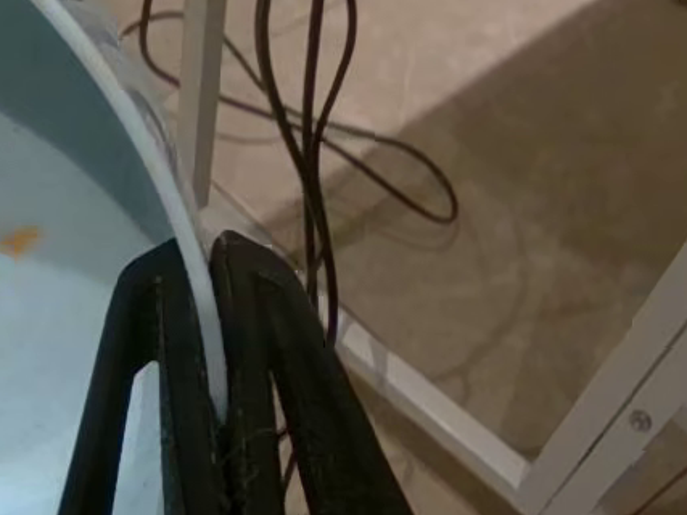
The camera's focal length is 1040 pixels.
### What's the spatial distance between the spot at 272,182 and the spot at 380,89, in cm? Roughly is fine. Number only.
18

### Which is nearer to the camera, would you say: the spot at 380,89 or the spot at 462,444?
spot at 462,444

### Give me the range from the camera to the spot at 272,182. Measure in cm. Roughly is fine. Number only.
106

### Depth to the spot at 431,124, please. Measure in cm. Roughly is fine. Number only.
115

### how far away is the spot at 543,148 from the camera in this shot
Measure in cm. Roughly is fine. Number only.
115

